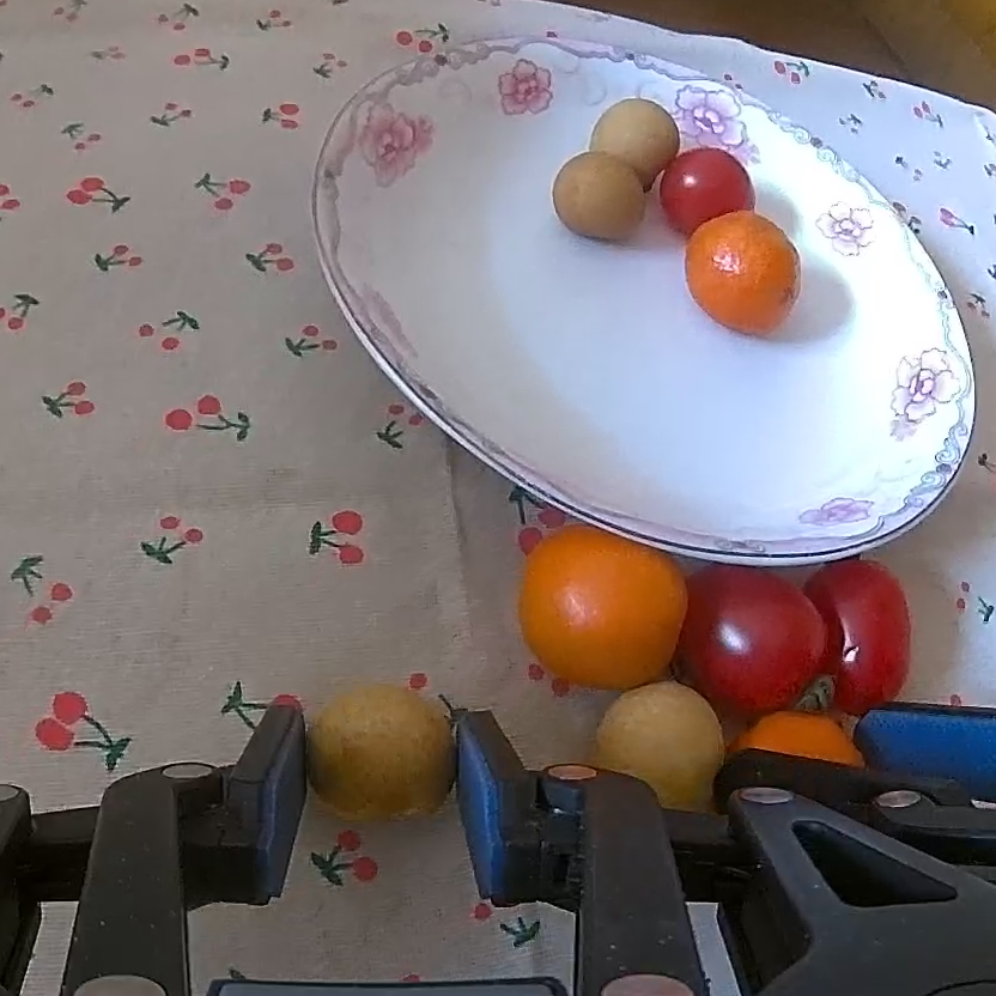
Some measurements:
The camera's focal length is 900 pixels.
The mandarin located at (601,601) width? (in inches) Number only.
1.3
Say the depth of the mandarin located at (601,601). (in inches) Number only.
6.5
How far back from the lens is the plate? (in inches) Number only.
8.7
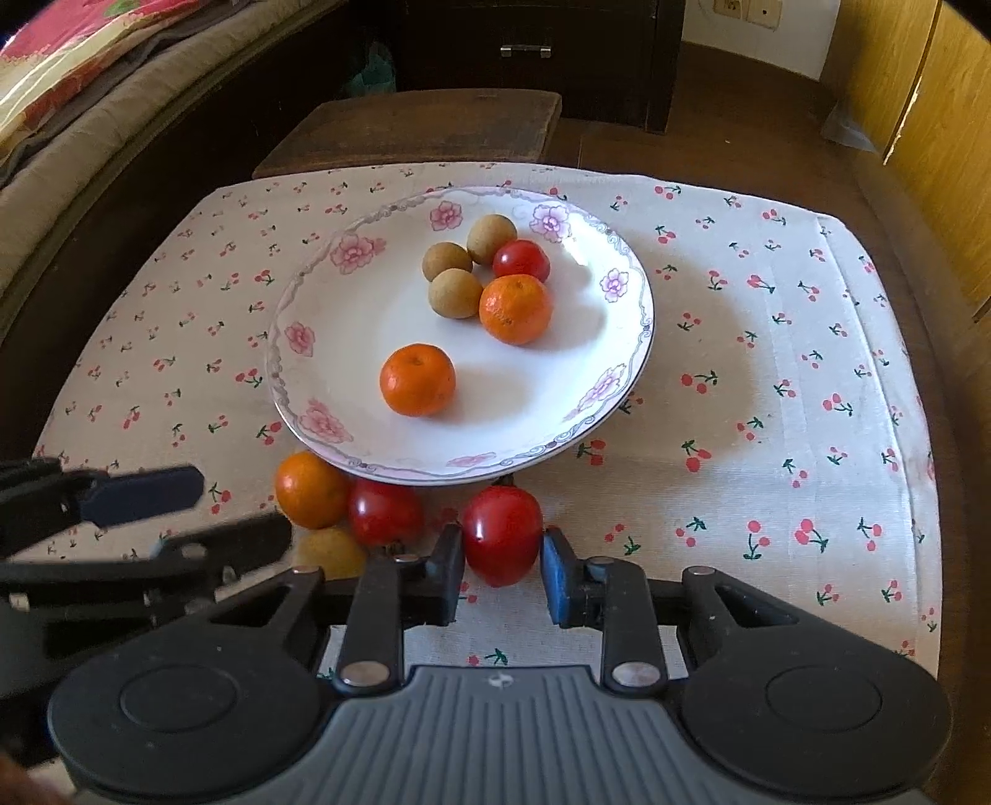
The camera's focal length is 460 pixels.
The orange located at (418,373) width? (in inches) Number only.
1.3
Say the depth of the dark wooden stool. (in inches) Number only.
13.7
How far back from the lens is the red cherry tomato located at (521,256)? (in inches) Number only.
8.6
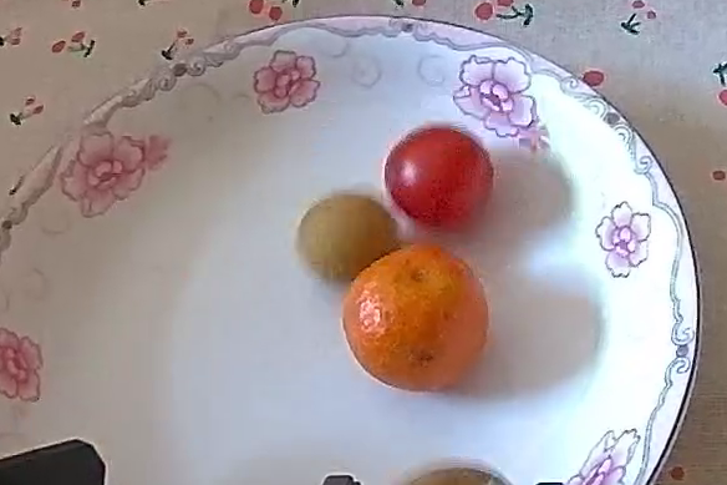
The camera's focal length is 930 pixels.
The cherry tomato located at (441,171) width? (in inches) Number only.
1.1
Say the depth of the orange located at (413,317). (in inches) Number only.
8.3
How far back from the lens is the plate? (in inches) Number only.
9.7
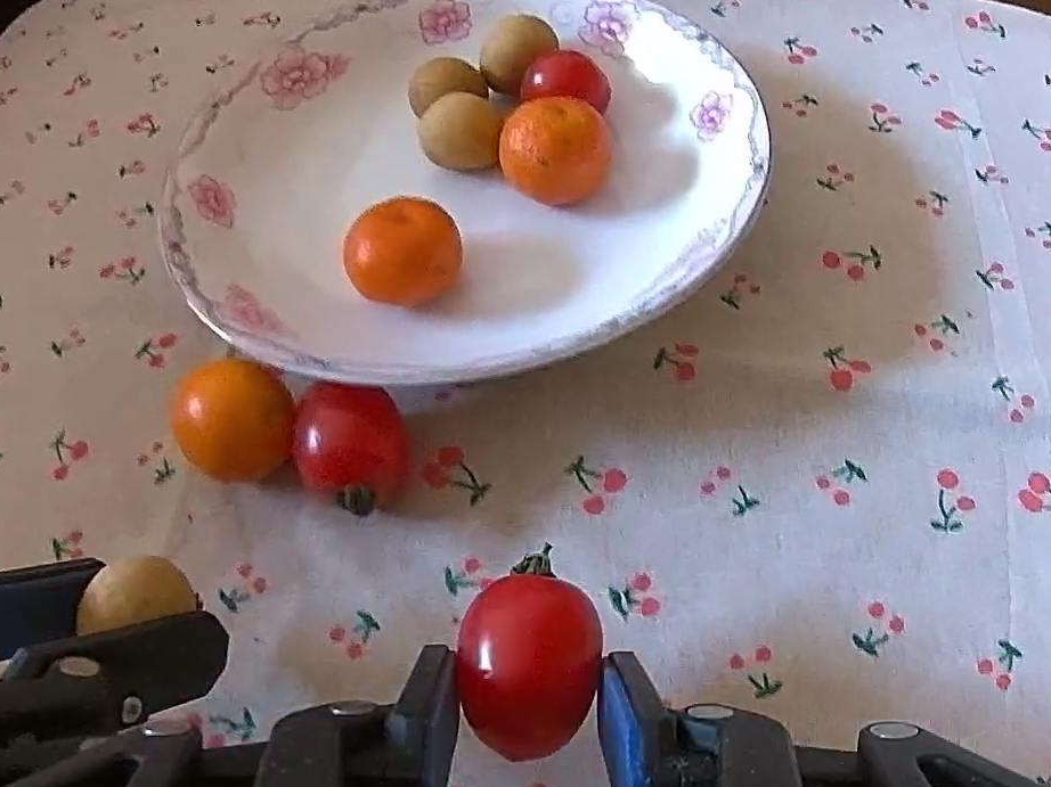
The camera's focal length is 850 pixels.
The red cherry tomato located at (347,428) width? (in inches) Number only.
1.1
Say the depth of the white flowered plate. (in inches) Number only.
10.8
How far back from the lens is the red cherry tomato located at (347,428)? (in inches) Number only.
7.9
